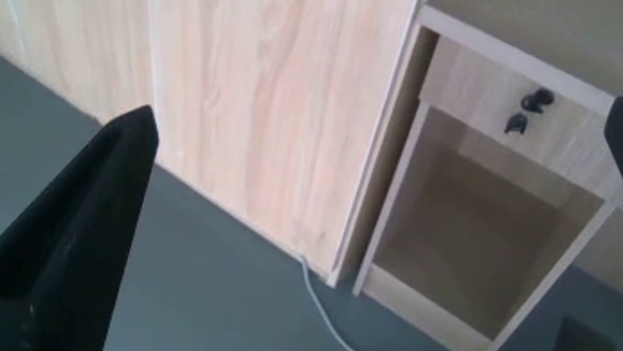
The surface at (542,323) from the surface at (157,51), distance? approx. 31.9 inches
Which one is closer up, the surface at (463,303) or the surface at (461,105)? the surface at (461,105)
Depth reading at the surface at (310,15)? approx. 27.9 inches
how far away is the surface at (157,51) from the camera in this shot approx. 35.8 inches
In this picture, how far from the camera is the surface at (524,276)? approx. 39.5 inches
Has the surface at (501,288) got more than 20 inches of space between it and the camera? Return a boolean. true
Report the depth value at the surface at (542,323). approx. 42.2 inches
